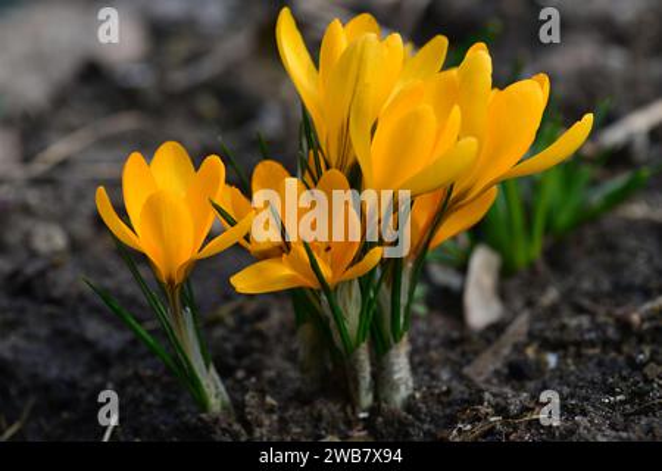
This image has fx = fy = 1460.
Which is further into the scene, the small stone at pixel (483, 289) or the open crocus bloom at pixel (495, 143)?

The small stone.

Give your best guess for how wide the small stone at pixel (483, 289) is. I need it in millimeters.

Around 12 millimetres.

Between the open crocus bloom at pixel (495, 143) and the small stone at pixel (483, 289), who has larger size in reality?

The open crocus bloom.

